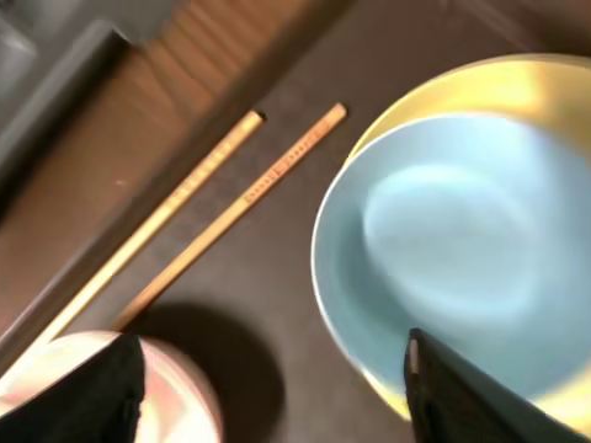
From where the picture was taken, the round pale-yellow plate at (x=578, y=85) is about 7.7 inches away.
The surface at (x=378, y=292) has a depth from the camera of 7.9 inches.
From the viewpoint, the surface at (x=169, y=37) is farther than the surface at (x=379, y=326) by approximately 1.7 inches.
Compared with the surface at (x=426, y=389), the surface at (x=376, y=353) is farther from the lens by 4.1 inches.
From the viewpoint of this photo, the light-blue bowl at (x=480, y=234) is 7.9 inches away.
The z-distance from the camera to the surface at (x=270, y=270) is 8.5 inches.
